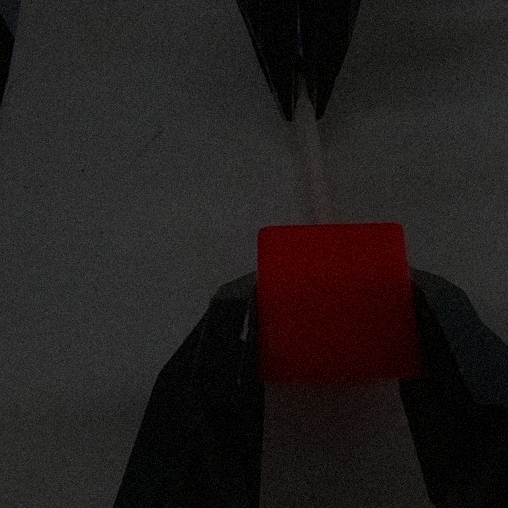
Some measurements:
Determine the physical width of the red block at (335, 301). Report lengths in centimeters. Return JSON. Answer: {"estimate_cm": 2.9}
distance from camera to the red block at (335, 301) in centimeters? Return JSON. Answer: {"estimate_cm": 7.7}
